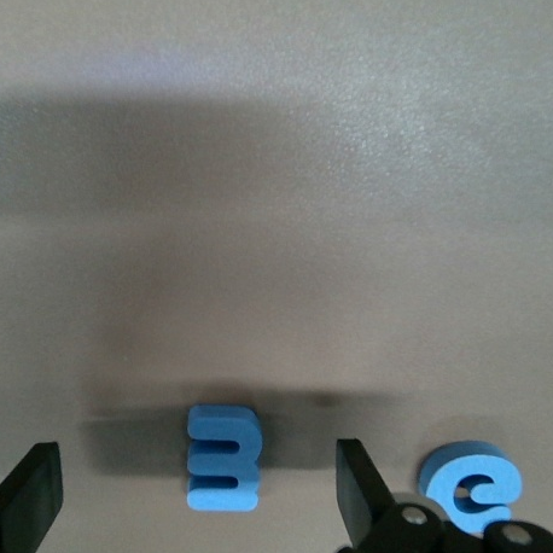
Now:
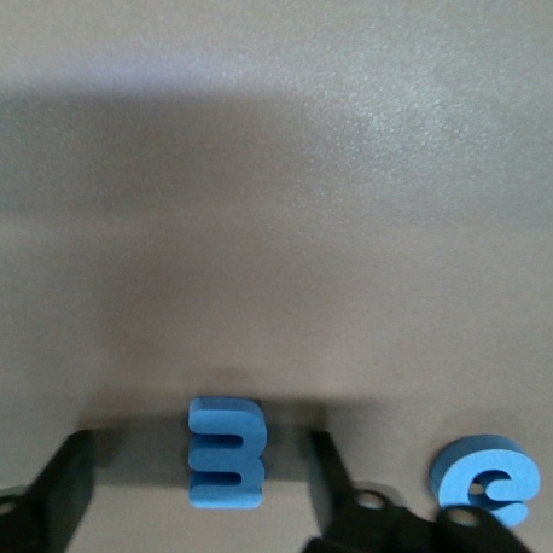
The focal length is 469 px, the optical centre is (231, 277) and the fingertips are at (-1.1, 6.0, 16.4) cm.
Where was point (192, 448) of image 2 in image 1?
[191, 453]
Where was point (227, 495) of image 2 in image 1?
[224, 498]
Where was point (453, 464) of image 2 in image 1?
[439, 468]
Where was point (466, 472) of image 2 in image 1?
[452, 477]
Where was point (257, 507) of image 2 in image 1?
[253, 510]
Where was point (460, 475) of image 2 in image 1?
[446, 479]
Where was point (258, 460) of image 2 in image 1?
[254, 465]
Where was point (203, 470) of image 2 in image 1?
[201, 474]
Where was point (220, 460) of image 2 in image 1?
[217, 465]
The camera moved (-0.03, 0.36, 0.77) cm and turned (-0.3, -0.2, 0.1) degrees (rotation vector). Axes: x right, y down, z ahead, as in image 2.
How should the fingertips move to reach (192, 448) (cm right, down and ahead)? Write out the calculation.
In image 1: (191, 453)
Lens distortion: small
With the camera's turn undone = (191, 453) rotated by (0.3, 0.2, -0.1) degrees = (193, 450)
Disparity in y = 450 − 448 = 2 px, too small to triangulate
Depth by eye ≈ 14.3 cm
Right of the camera = (x − centre x) × depth / focal length = (192 − 231) × 14.3 / 469 = -1.2 cm
Down from the camera = (y − centre y) × depth / focal length = (448 − 277) × 14.3 / 469 = 5.2 cm
Offset = (right, down, depth) − fingertips = (-1.2, 5.2, 14.3) − (-1.1, 6.0, 16.4) = (-0.1, -0.8, -2.1) cm
Would closing now pinch that exact spot? yes
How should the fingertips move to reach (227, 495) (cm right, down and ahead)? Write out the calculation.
In image 1: (224, 498)
Lens distortion: small
With the camera's turn undone = (224, 498) rotated by (0.3, 0.2, -0.1) degrees = (226, 495)
Disparity in x = 226 − 227 = -1 px, too small to triangulate
Depth by eye ≈ 14.7 cm
Right of the camera = (x − centre x) × depth / focal length = (227 − 231) × 14.7 / 469 = -0.1 cm
Down from the camera = (y − centre y) × depth / focal length = (495 − 277) × 14.7 / 469 = 6.8 cm
Offset = (right, down, depth) − fingertips = (-0.1, 6.8, 14.7) − (-1.1, 6.0, 16.4) = (1.0, 0.8, -1.7) cm
Would closing now pinch that exact spot? yes
